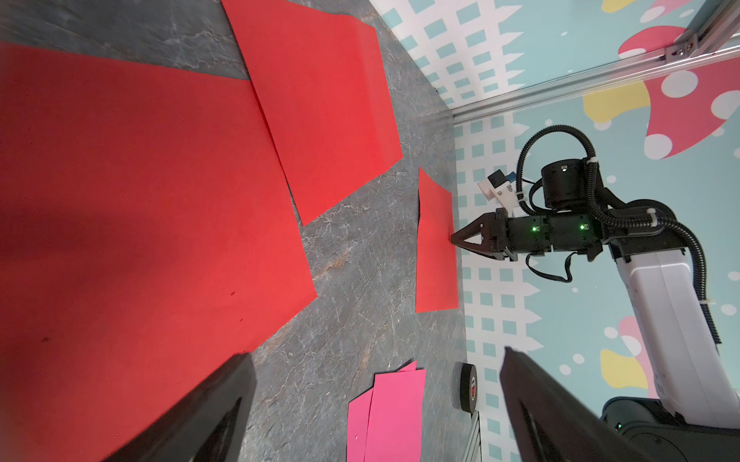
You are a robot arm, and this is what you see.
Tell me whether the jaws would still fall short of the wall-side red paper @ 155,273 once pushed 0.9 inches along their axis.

Yes

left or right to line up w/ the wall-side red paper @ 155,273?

Left

